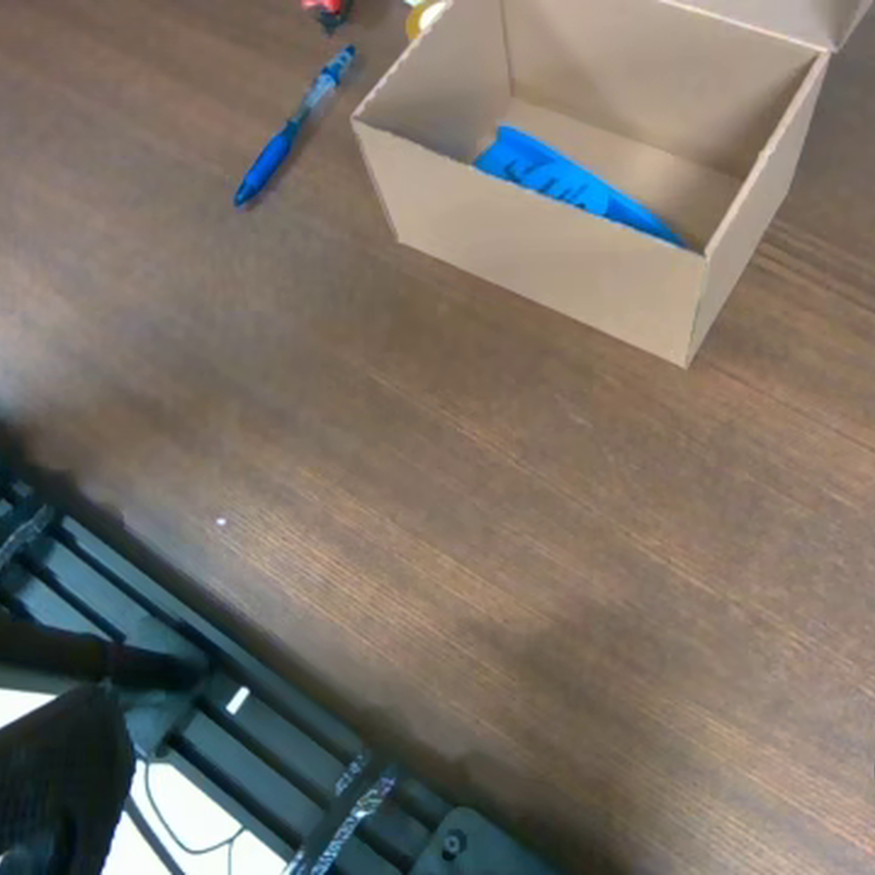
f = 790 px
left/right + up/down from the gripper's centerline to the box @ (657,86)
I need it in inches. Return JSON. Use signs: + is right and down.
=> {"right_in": 3.2, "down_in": -2.6}
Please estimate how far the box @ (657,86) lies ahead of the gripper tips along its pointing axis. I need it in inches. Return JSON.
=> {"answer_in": 16.5}
